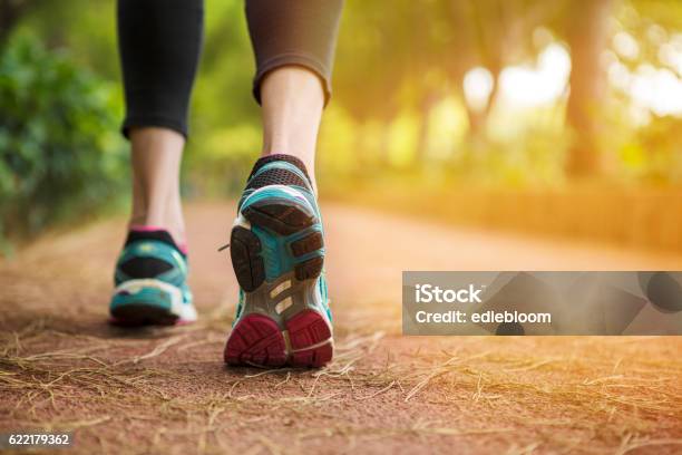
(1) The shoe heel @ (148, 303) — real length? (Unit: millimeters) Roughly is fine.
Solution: Around 86 mm
